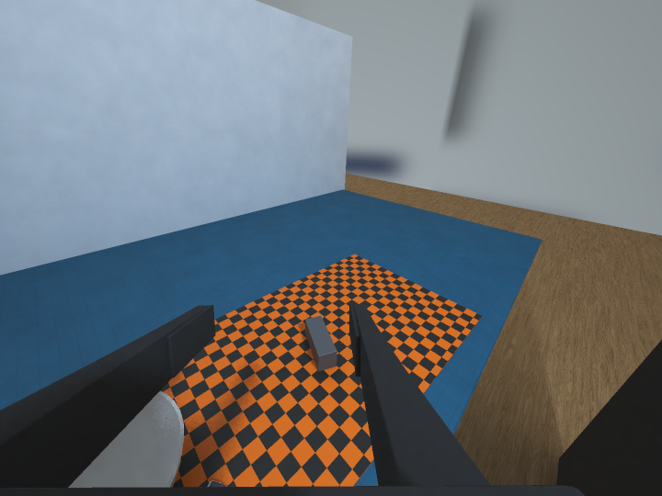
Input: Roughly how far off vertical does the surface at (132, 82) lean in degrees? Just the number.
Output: 0
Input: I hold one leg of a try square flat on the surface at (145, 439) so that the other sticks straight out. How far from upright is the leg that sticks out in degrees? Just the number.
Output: 38
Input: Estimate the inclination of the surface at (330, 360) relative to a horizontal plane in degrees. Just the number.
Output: 90
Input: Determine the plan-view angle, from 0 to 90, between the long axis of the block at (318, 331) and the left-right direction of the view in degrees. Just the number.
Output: 71
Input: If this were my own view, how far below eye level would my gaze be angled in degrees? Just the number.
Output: 27
